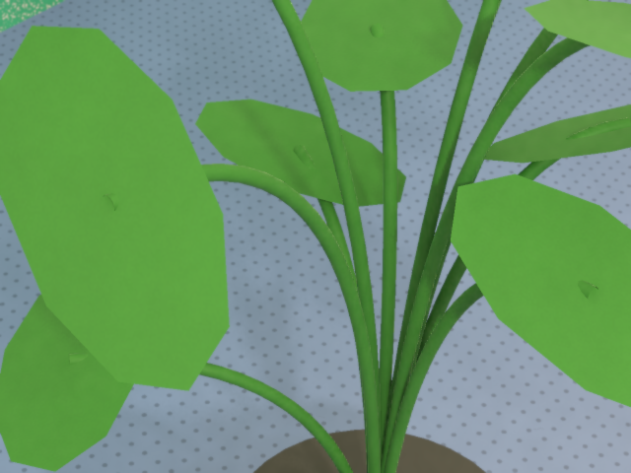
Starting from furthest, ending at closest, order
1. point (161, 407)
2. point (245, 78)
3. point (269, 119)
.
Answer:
point (245, 78)
point (161, 407)
point (269, 119)

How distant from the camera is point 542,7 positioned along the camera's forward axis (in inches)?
11.27

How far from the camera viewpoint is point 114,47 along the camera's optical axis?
0.280 metres

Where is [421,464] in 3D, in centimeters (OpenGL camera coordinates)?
(3.7, -8.0, -48.1)

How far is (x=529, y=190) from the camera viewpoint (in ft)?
1.108

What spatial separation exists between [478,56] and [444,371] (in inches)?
12.70

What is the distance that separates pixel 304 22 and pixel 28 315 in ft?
0.390

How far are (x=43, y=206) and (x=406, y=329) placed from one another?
0.467 feet

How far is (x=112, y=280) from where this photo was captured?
0.279 meters

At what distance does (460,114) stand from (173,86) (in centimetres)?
50.1

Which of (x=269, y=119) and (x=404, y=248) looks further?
(x=404, y=248)

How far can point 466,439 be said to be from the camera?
24.24 inches

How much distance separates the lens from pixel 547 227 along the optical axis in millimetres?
333

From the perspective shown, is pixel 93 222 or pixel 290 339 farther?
pixel 290 339

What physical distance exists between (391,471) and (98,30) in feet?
0.644

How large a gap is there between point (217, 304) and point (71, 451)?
103mm

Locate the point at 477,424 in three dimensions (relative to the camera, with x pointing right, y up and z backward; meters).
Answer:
(0.074, -0.085, -0.623)

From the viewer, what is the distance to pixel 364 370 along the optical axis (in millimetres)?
390

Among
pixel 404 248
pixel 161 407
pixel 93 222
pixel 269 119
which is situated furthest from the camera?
pixel 404 248

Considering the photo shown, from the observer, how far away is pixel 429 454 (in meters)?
0.485

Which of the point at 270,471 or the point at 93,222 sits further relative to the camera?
the point at 270,471

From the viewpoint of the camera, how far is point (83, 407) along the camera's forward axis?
36.7 centimetres

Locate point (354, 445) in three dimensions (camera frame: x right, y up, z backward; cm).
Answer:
(1.4, -7.5, -48.7)
